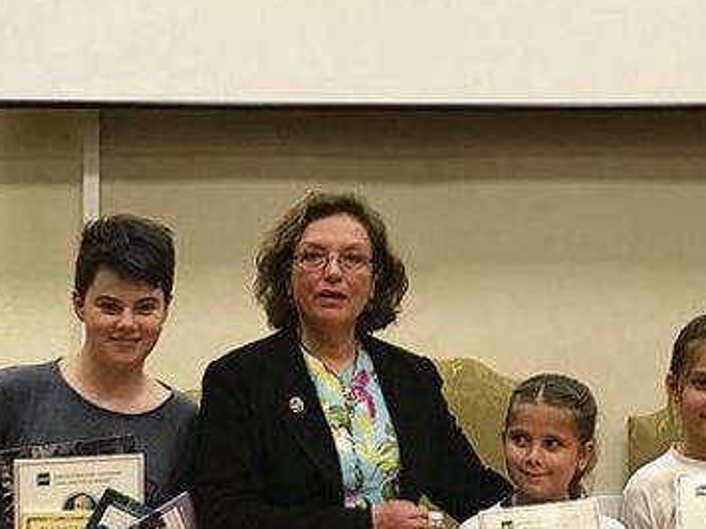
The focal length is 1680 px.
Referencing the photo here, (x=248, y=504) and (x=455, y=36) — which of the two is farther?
(x=455, y=36)

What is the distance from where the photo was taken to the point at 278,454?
2906 mm

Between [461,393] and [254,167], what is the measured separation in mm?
991

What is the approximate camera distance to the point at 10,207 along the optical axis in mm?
5506

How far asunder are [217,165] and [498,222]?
926 millimetres

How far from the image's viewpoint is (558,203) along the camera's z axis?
5.41 m

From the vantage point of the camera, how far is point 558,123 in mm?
5416

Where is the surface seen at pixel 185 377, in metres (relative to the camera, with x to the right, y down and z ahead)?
(-0.54, 0.36, 5.47)

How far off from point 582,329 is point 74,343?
1.64 m

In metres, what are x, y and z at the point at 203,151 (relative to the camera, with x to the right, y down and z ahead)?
(-0.48, -0.36, 5.46)

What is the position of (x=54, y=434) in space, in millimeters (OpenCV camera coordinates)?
(-508, 291, 2904)

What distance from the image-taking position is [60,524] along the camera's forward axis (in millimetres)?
2877

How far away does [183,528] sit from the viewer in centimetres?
291

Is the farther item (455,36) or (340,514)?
(455,36)

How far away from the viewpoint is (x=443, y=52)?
520 cm

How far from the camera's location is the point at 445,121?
5.42 meters

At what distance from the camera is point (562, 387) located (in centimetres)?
305

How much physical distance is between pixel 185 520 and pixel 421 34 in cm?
263

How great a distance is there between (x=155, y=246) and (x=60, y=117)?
265 cm

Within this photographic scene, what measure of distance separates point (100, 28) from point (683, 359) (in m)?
2.69

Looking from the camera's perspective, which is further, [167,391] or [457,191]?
[457,191]
